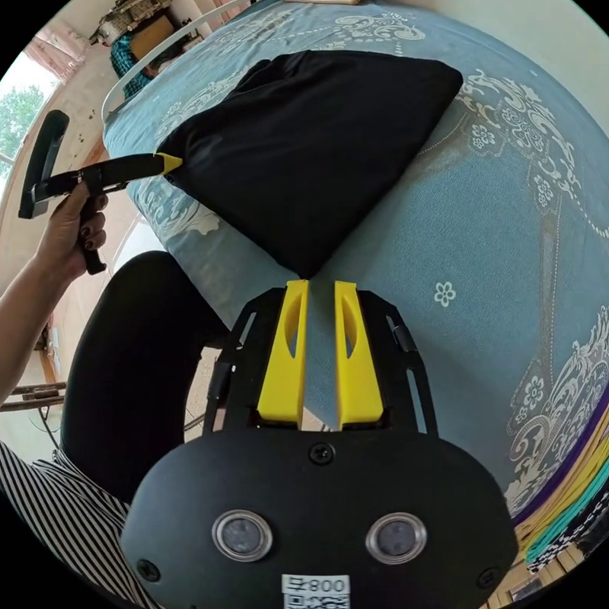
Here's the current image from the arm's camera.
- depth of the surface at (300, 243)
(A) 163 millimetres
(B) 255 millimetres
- B
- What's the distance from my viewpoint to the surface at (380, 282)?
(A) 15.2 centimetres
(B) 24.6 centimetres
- B
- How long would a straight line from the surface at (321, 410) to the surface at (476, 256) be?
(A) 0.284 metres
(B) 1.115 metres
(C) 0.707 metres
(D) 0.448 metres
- A
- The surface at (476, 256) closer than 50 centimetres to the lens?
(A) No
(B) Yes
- B
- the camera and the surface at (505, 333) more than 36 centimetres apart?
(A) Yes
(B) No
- B
